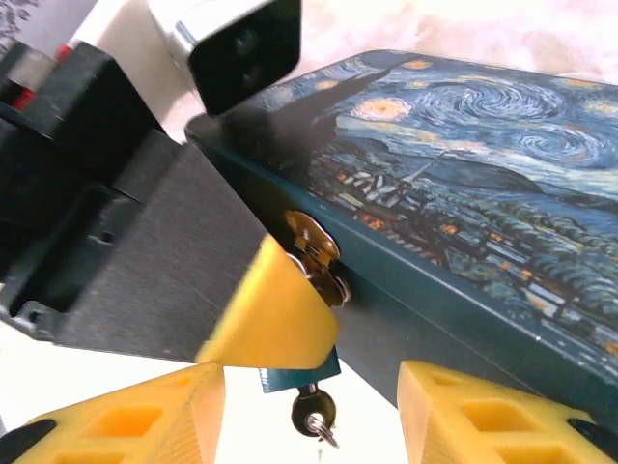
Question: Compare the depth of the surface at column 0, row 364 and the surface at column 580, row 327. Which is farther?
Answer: The surface at column 0, row 364 sits farther back.

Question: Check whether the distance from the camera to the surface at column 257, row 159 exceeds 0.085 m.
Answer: Yes

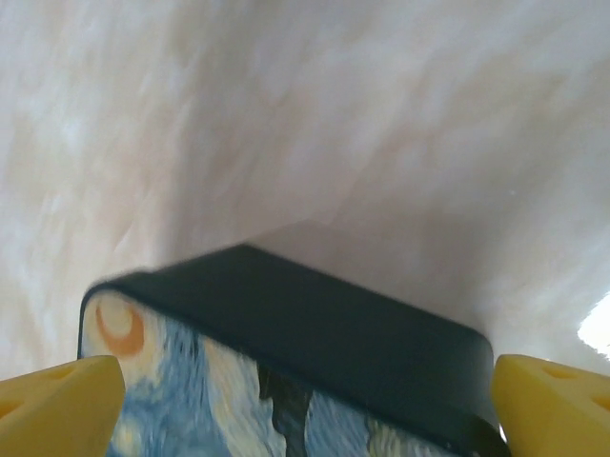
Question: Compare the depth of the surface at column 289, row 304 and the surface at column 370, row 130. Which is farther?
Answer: The surface at column 370, row 130 sits farther back.

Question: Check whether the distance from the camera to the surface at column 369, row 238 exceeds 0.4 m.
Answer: No

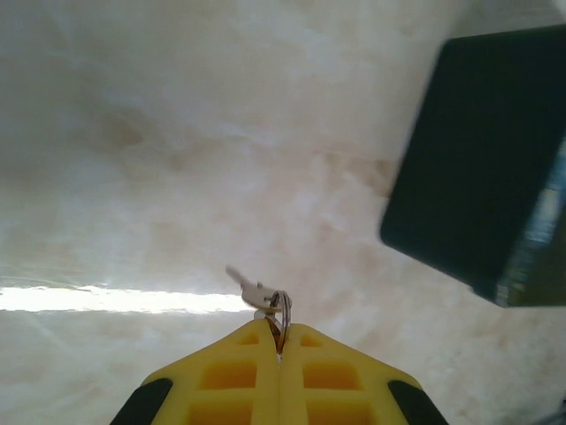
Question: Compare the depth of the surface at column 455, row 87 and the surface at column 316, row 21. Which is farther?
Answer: The surface at column 455, row 87 sits farther back.

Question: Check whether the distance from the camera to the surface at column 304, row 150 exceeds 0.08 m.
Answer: Yes

